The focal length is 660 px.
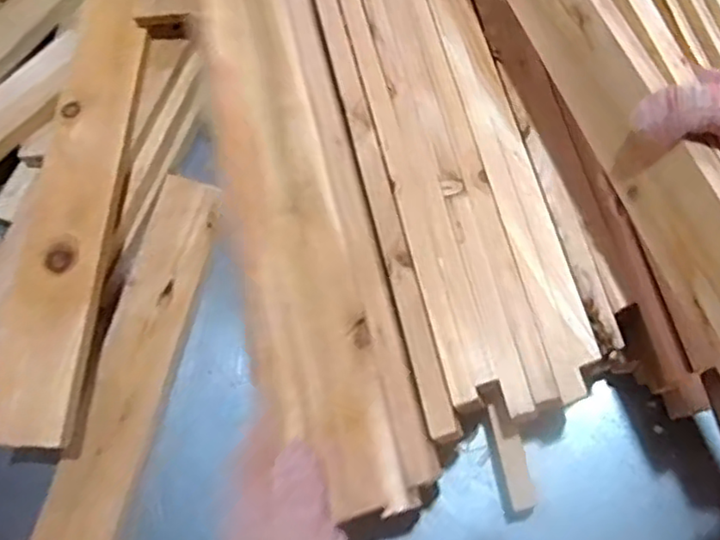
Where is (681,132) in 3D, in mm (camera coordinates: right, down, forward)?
(184, -77, 347)

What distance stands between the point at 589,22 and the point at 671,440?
14.97 inches

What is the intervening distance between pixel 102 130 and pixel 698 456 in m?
0.629

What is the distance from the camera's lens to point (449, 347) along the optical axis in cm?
49.0

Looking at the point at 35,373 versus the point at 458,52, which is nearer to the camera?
the point at 458,52

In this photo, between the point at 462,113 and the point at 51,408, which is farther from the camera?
the point at 51,408

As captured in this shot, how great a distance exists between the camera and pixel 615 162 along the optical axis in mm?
400

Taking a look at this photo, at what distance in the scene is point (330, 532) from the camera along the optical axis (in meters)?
0.400

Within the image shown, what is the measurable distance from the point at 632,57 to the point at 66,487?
1.913ft

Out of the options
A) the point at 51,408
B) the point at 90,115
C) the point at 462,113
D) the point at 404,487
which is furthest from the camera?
the point at 90,115

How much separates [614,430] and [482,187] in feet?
0.829

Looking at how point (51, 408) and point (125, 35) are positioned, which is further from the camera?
point (125, 35)

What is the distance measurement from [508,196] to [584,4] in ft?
0.548

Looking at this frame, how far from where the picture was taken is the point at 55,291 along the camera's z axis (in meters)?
0.645

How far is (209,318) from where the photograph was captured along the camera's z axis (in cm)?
67.7

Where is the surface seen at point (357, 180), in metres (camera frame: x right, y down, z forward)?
(0.000, -0.074, 0.540)

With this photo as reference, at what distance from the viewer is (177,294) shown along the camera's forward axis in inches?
26.80

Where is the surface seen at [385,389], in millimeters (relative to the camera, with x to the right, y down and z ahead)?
(21, 83, 490)

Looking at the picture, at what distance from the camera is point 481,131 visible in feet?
1.751

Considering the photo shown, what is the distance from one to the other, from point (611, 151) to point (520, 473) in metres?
0.271

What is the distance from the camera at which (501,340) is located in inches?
19.06

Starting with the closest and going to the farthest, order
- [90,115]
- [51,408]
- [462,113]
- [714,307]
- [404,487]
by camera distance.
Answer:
[714,307] → [404,487] → [462,113] → [51,408] → [90,115]

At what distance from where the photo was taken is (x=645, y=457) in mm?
568
